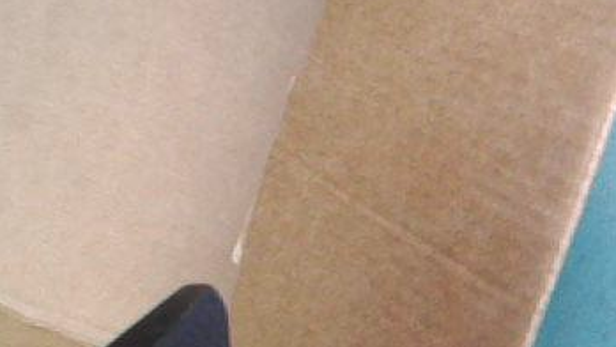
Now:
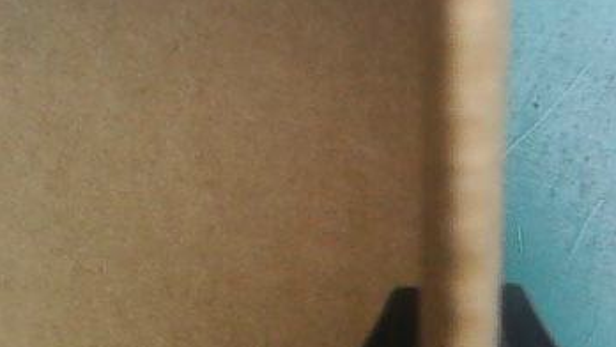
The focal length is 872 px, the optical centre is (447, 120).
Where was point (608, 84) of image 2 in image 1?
out of view
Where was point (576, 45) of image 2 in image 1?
out of view
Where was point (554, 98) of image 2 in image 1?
out of view
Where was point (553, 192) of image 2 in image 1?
out of view
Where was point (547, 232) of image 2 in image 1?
out of view
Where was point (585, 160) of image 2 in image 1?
out of view
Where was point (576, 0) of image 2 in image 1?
out of view
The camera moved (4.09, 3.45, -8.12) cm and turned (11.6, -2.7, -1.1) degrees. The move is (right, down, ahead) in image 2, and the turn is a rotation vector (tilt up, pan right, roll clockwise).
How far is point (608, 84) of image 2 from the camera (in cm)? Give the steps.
In image 1: out of view, so can't triangulate
Depth by eye ≈ 36.9 cm
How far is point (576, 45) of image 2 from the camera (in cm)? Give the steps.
In image 1: out of view, so can't triangulate
Depth by eye ≈ 37.5 cm
